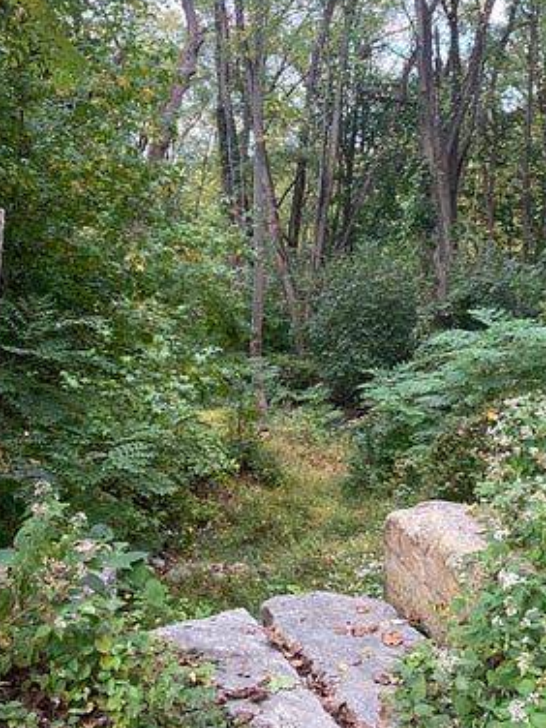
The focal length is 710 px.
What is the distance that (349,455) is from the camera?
8.72 m

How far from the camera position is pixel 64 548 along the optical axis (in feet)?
8.61

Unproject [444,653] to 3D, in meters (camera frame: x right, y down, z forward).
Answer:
(0.74, 1.25, 3.09)

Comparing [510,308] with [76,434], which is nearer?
[76,434]

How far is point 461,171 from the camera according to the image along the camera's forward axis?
17.1 meters

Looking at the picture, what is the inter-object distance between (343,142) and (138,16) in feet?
52.3

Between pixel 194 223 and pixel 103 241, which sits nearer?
pixel 103 241

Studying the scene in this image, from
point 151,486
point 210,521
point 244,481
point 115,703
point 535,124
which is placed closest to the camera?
point 115,703

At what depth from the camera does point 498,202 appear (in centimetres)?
2338

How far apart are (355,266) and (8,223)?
10.8 metres

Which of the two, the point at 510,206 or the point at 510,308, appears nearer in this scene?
the point at 510,308

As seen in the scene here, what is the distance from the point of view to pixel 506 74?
20520 mm

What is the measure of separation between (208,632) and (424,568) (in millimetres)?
1237

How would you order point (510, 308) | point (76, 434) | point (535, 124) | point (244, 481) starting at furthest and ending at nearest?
point (535, 124), point (510, 308), point (244, 481), point (76, 434)

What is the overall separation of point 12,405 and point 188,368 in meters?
1.98

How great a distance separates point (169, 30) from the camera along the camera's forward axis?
17042 millimetres

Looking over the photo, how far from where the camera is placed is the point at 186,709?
9.02 feet

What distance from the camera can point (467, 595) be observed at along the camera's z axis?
3031 mm

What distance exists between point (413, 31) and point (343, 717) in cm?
2032

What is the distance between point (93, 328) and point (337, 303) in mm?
9668

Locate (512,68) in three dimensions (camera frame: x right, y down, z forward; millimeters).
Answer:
(6922, -8550, 19839)

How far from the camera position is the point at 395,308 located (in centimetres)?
1337

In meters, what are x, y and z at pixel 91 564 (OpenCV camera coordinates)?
(-0.67, 0.75, 2.70)
